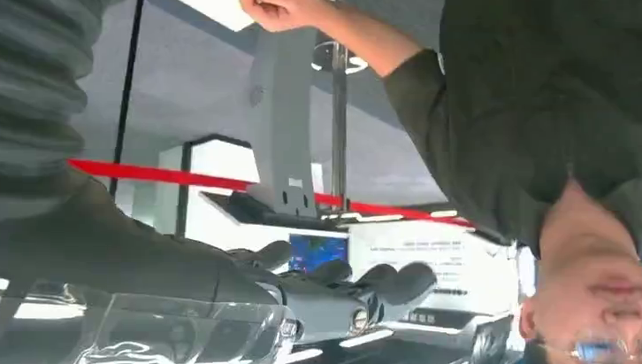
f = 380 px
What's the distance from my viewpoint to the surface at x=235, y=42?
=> Somewhere near 205.5 cm.
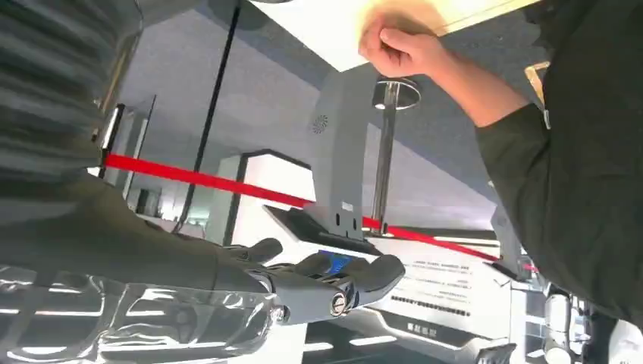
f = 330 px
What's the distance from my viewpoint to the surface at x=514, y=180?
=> Somewhere near 57.9 cm.
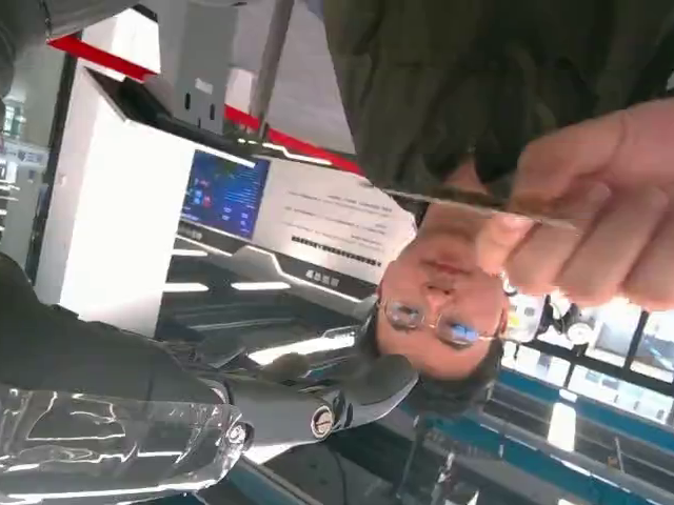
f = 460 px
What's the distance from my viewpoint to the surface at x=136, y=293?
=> Somewhere near 368.4 cm.
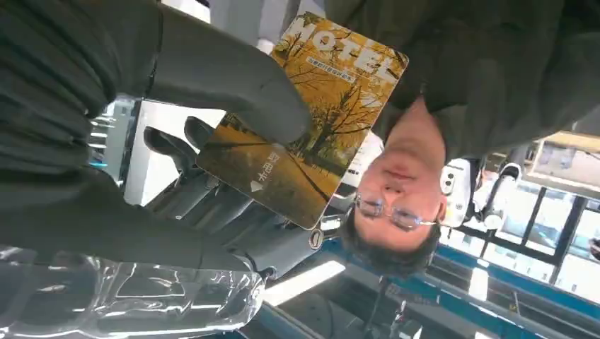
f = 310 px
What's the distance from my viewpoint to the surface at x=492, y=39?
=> Somewhere near 52.8 cm.
